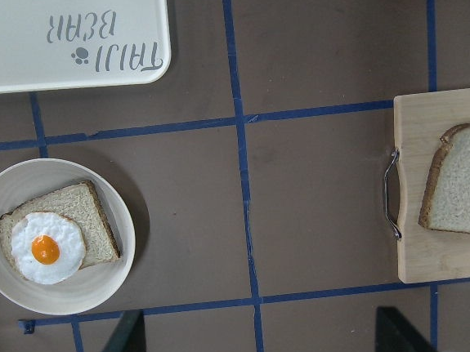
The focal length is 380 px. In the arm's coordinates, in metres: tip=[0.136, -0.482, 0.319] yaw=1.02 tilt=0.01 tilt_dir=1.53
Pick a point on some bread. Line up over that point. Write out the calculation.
Bread: at (455, 200)
Spot straight below the gripper: (238, 198)
Error right in the picture ~ 0.261 m
Error up in the picture ~ -0.003 m
Picture right, in the arm's axes = (cos(yaw), sin(yaw)) = (cos(1.02), sin(1.02)) = (0.523, 0.852)
Picture up, in the arm's axes = (-sin(yaw), cos(yaw)) = (-0.852, 0.523)
Move = error right * picture right + error up * picture up = 0.261 * (0.523, 0.852) + (-0.003) * (-0.852, 0.523) = (0.139, 0.221) m
Target = tip + move = (0.136, -0.482) + (0.139, 0.221) = (0.275, -0.261) m
Length of the move = sqrt(0.139**2 + 0.221**2) = 0.261 m
Lined up already (within 0.02 m)? 0.261 >= 0.02, so no
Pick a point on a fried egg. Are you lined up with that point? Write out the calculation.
Fried egg: at (49, 249)
Spot straight below the gripper: (238, 198)
Error right in the picture ~ -0.229 m
Error up in the picture ~ -0.053 m
Picture right, in the arm's axes = (cos(yaw), sin(yaw)) = (cos(1.02), sin(1.02)) = (0.523, 0.852)
Picture up, in the arm's axes = (-sin(yaw), cos(yaw)) = (-0.852, 0.523)
Move = error right * picture right + error up * picture up = -0.229 * (0.523, 0.852) + (-0.053) * (-0.852, 0.523) = (-0.075, -0.223) m
Target = tip + move = (0.136, -0.482) + (-0.075, -0.223) = (0.061, -0.705) m
Length of the move = sqrt((-0.075)**2 + (-0.223)**2) = 0.235 m
Lined up (within 0.02 m)? 0.235 >= 0.02, so no
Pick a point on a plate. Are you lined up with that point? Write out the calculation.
Plate: at (29, 180)
Spot straight below the gripper: (238, 198)
Error right in the picture ~ -0.254 m
Error up in the picture ~ 0.031 m
Picture right, in the arm's axes = (cos(yaw), sin(yaw)) = (cos(1.02), sin(1.02)) = (0.523, 0.852)
Picture up, in the arm's axes = (-sin(yaw), cos(yaw)) = (-0.852, 0.523)
Move = error right * picture right + error up * picture up = -0.254 * (0.523, 0.852) + 0.031 * (-0.852, 0.523) = (-0.159, -0.200) m
Target = tip + move = (0.136, -0.482) + (-0.159, -0.200) = (-0.023, -0.682) m
Length of the move = sqrt((-0.159)**2 + (-0.200)**2) = 0.256 m
Lined up (within 0.02 m)? 0.256 >= 0.02, so no
